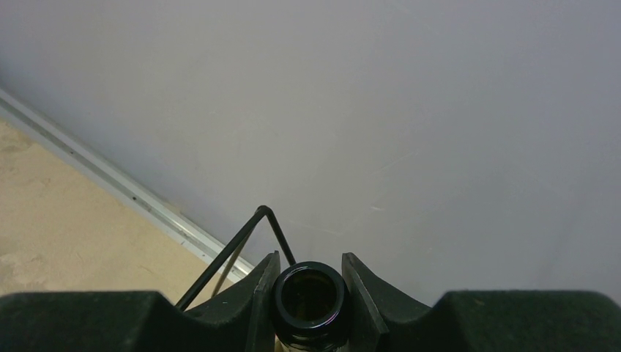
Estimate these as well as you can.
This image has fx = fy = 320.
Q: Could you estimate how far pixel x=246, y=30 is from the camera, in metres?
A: The depth is 0.247 metres.
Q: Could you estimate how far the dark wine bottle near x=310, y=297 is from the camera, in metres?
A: The depth is 0.118 metres.
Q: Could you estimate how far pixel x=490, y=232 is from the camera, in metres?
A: The depth is 0.260 metres.
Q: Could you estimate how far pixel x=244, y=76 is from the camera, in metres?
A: The depth is 0.273 metres.
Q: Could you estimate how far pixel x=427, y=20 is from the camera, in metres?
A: The depth is 0.192 metres.
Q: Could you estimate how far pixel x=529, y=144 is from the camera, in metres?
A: The depth is 0.209 metres.
